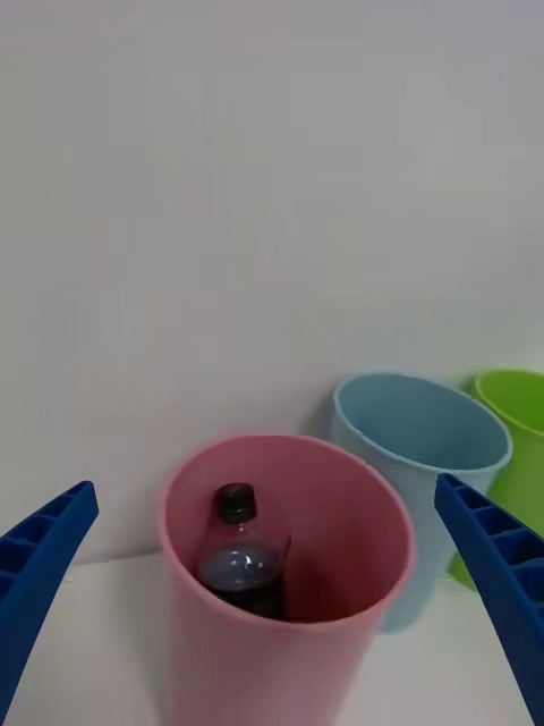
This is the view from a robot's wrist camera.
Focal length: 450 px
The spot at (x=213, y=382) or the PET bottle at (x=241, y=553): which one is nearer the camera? It looks like the PET bottle at (x=241, y=553) is nearer.
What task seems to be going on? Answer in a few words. Putting a bottle into or taking it out of a bin
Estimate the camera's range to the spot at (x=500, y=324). Its depth is about 50.7 cm.
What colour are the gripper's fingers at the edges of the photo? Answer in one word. Blue
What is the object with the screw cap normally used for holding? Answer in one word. Drinks
